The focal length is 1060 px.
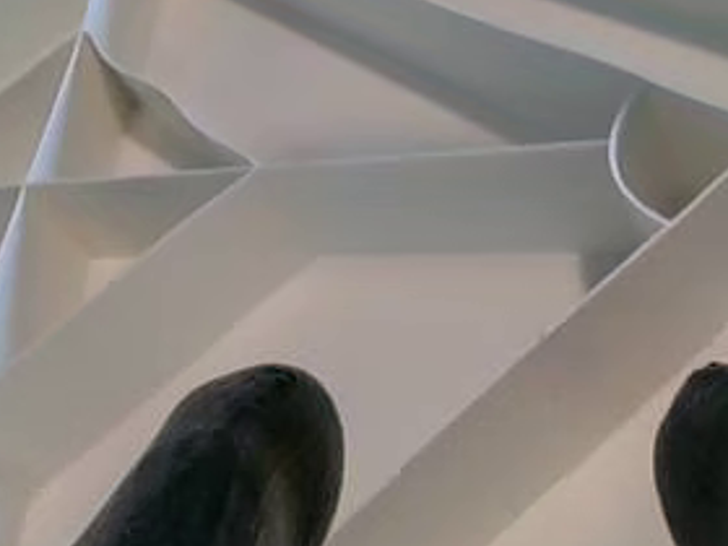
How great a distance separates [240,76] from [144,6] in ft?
0.296

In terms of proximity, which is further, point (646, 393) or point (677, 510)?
point (646, 393)

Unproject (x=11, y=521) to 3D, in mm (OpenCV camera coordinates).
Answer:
(-64, 45, 197)

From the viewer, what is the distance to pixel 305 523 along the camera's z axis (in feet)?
0.311

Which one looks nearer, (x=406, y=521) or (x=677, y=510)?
(x=677, y=510)

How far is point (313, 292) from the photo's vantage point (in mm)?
210

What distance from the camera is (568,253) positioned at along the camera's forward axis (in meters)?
0.185

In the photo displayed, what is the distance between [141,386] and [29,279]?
43mm

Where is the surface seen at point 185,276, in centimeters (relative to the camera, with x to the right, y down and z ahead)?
(-3.4, 0.1, 20.4)

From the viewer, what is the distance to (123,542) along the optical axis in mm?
70

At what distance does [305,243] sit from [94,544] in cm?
14.2

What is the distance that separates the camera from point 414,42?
0.840 feet

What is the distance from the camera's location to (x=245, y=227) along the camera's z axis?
0.206 meters

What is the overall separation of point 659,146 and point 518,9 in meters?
0.097

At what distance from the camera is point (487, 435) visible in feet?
0.461

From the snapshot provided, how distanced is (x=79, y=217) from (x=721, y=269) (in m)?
0.149

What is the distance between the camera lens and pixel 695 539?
0.096 meters

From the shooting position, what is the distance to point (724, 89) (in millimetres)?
198

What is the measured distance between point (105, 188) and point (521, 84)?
93mm

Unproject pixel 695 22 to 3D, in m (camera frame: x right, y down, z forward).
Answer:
(0.067, -0.051, 0.213)
